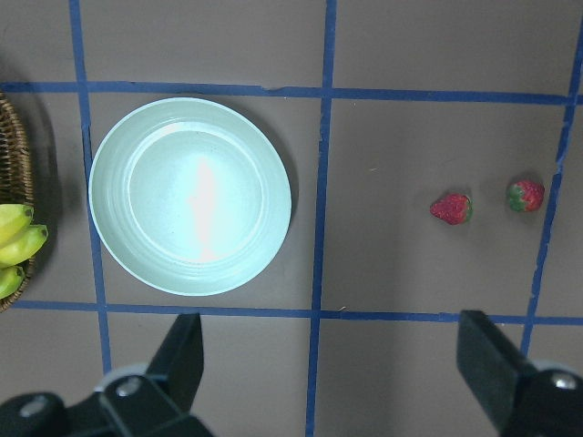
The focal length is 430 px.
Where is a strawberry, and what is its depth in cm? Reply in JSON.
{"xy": [452, 208], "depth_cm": 41.4}
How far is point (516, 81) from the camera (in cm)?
40.8
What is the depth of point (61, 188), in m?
0.438
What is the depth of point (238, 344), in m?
0.481
